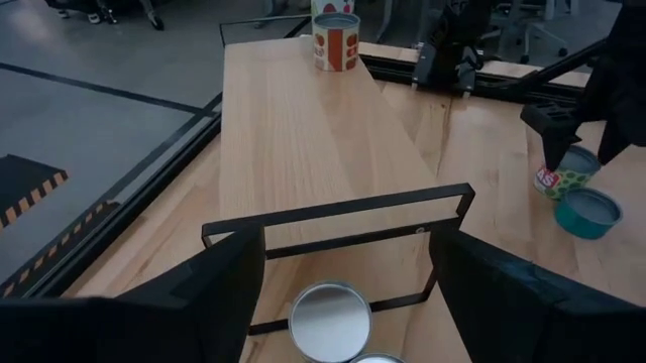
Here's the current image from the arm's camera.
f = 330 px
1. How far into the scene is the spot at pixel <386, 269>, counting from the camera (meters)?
0.402m
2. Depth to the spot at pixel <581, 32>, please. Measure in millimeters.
2778mm
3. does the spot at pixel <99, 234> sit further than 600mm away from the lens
no
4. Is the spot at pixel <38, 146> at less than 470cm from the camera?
yes
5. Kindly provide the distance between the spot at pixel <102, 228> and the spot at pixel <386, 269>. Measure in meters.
0.377m
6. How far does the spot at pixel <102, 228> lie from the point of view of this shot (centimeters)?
43.3cm
